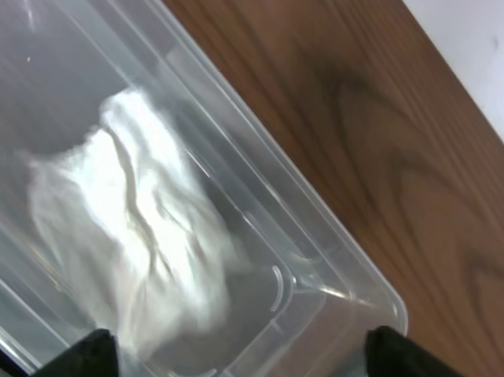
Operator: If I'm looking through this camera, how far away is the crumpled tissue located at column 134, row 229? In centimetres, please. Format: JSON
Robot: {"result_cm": 24.7}
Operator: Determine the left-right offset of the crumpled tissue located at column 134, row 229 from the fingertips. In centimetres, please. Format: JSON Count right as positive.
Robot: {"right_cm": -6.6}
